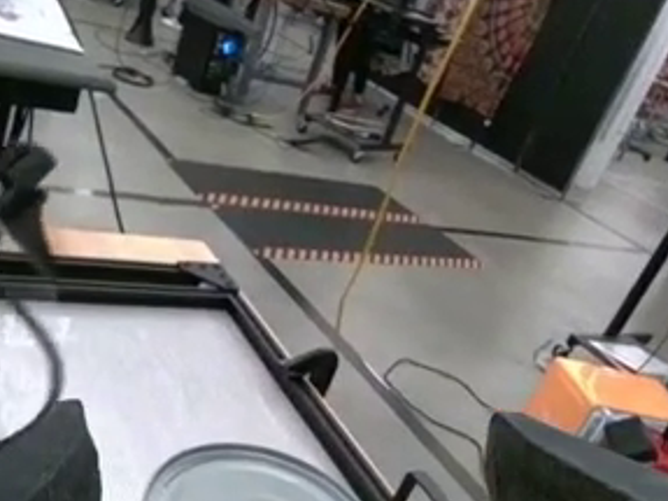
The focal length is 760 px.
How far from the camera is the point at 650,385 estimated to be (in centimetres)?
290.4

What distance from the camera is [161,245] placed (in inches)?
38.13

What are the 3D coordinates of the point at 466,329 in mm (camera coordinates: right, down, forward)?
(580, 363, 3487)

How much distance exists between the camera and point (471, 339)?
11.157 feet

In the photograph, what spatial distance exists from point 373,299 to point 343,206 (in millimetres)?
1156

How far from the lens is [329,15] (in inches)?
211.86

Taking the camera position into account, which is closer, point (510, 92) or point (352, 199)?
point (352, 199)

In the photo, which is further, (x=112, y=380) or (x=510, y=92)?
(x=510, y=92)

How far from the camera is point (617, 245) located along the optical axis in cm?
561.0

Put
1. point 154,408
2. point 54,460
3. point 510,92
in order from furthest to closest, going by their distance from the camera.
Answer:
point 510,92, point 154,408, point 54,460

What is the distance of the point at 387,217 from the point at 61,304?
12.650ft

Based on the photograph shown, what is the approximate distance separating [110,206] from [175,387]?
108.66 inches

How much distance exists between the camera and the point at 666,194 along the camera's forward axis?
6.68 m

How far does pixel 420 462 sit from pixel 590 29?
4.70m

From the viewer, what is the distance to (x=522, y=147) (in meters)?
6.55

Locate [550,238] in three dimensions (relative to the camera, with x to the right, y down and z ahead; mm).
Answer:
(1430, -63, 5354)

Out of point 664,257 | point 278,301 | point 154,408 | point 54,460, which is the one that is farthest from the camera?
point 664,257

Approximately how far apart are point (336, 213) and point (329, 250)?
577 millimetres

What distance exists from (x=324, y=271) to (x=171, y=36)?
3.53m

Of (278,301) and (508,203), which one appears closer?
(278,301)

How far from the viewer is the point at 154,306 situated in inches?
33.32

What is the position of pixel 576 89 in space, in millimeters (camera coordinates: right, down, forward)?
(1827, -1220, 6228)

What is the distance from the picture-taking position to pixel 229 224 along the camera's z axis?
3.60m
